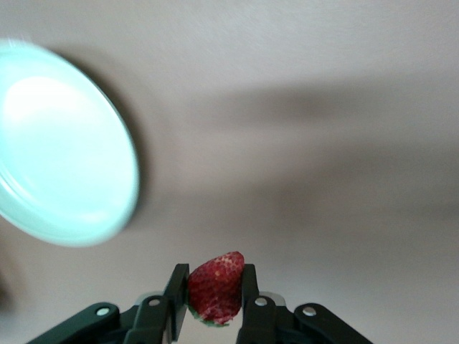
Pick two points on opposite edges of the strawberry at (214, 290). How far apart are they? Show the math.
Real size ≈ 3.3 cm
Opposite edges: (212, 324), (217, 256)
Size in the image = sqrt((217 - 212)^2 + (324 - 256)^2) = 68 px
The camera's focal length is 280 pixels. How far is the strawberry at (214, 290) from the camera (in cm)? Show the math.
Distance = focal length * real size / size in the image = 280 * 3.3 / 68 = 13.6 cm
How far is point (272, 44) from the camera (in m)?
0.213
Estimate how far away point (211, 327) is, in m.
0.341
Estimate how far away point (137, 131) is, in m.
0.261
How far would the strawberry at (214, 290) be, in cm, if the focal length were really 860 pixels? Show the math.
Distance = focal length * real size / size in the image = 860 * 3.3 / 68 = 41.7 cm
